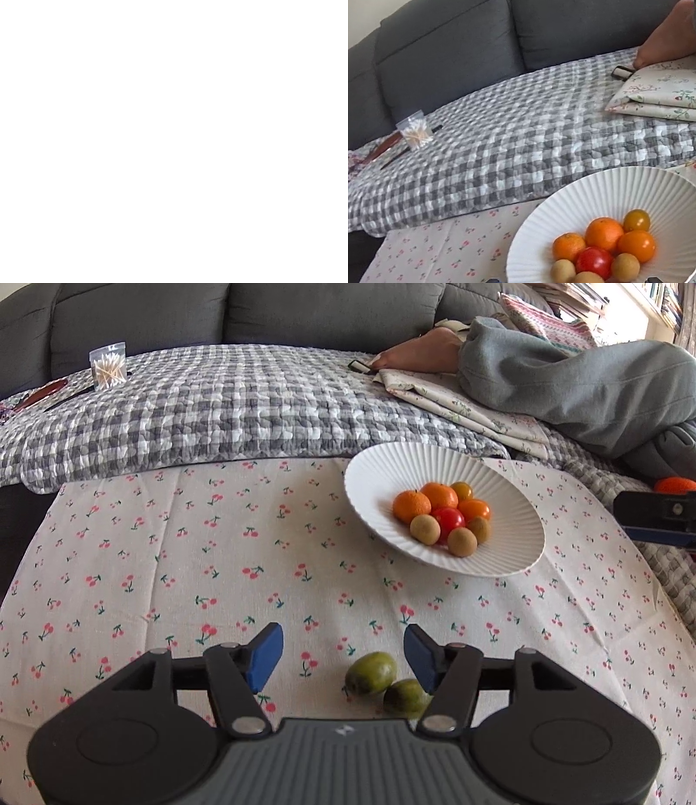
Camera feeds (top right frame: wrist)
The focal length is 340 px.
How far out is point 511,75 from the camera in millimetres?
1019

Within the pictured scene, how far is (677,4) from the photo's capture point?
1.742 ft

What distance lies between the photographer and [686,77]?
0.485 meters

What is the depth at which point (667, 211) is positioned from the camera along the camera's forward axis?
0.320 m

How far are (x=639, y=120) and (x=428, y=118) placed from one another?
0.758m

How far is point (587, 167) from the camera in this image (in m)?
0.452

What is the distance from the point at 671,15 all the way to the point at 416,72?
0.870m

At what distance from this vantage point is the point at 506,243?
43.3 cm

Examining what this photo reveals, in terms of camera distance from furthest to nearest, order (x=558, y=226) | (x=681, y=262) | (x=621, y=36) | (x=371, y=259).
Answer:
(x=621, y=36), (x=371, y=259), (x=558, y=226), (x=681, y=262)

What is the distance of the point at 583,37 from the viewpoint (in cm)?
86.1

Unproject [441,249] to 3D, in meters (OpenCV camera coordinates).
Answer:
(-0.129, 0.163, 0.497)

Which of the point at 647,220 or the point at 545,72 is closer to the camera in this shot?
the point at 647,220

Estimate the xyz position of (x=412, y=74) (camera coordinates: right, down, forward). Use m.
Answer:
(-0.395, -0.248, 1.150)

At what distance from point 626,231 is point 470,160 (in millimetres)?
325

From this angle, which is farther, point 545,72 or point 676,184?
point 545,72

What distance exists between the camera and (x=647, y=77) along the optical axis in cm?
53.4

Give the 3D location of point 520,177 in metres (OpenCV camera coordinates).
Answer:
(-0.002, 0.054, 0.502)

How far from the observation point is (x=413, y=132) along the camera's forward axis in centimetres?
77.9

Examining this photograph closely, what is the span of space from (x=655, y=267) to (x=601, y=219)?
0.260 ft

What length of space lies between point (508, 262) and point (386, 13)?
135.5 cm

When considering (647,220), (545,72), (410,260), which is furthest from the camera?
(545,72)

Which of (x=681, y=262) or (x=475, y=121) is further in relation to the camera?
(x=475, y=121)

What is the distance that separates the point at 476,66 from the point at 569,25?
12.48 inches
